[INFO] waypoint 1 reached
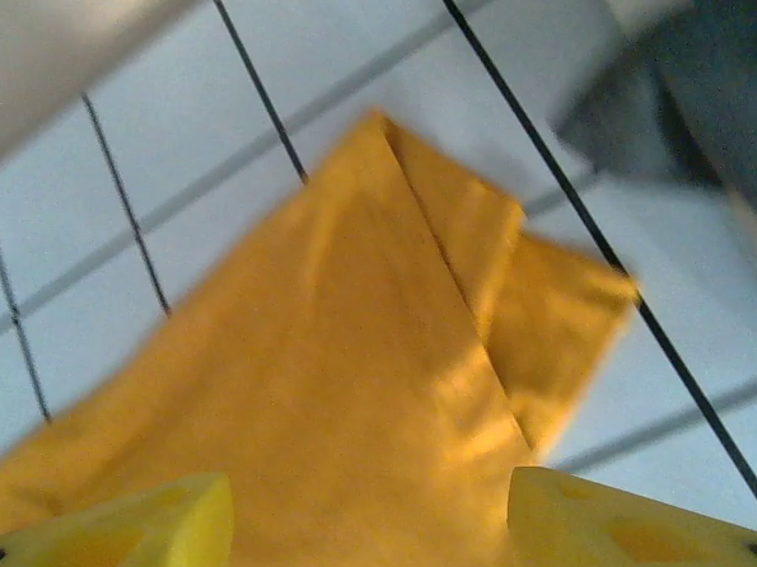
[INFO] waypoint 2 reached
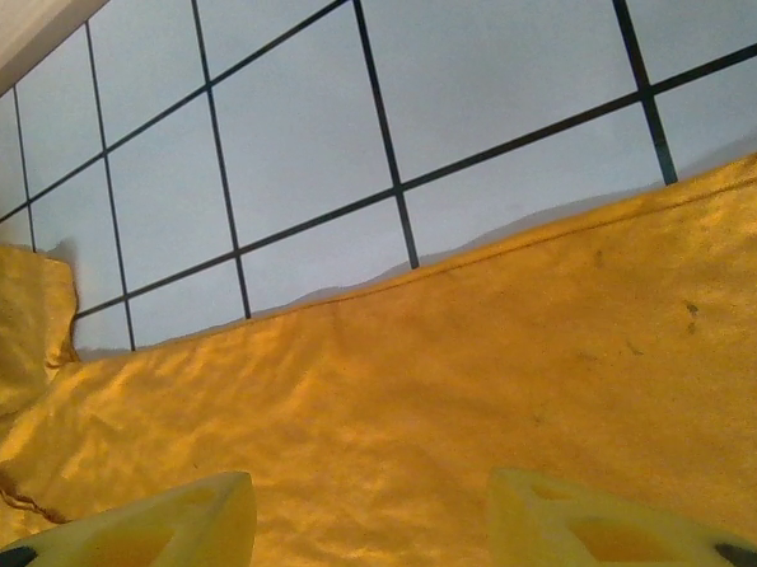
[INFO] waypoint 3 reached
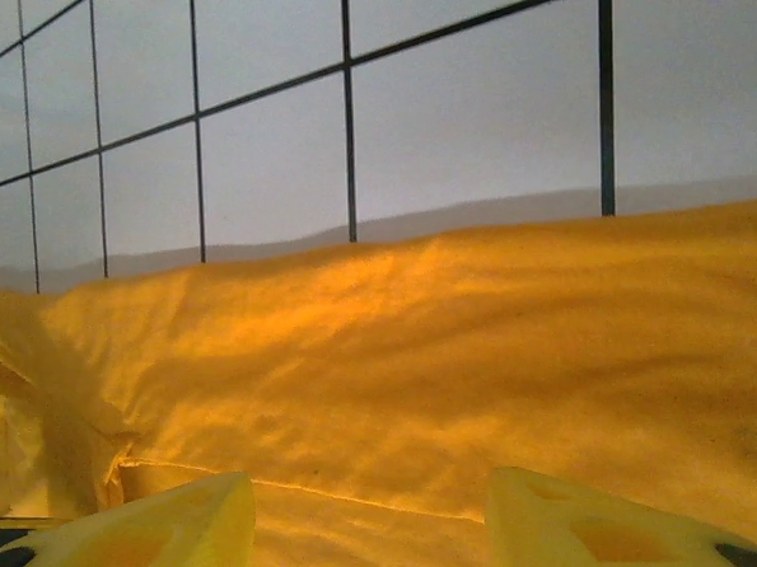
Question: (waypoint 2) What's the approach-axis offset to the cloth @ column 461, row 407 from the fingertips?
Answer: About 9.9 cm.

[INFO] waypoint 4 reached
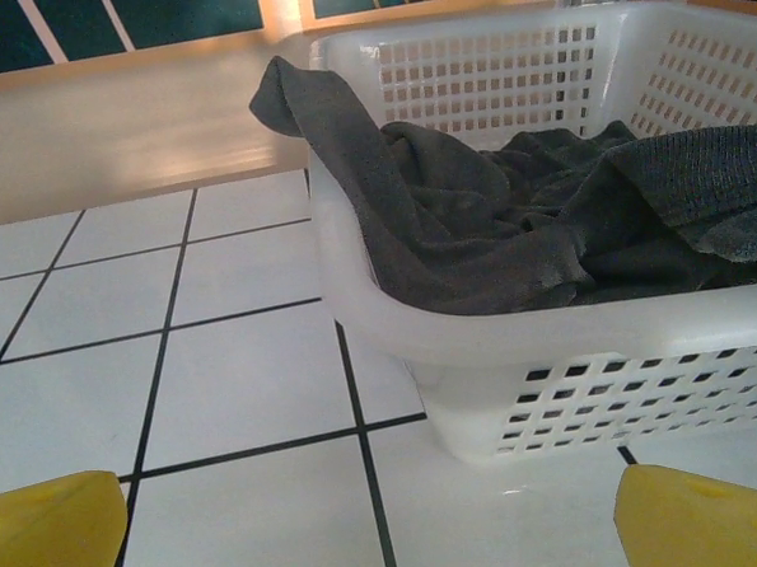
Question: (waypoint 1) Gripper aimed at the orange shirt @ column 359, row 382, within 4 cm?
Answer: no

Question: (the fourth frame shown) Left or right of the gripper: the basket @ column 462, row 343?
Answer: I'd say right.

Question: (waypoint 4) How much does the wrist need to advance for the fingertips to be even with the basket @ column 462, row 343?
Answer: Around 2.7 cm to go.

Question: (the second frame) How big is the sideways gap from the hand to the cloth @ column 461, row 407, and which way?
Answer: 4.0 cm right.

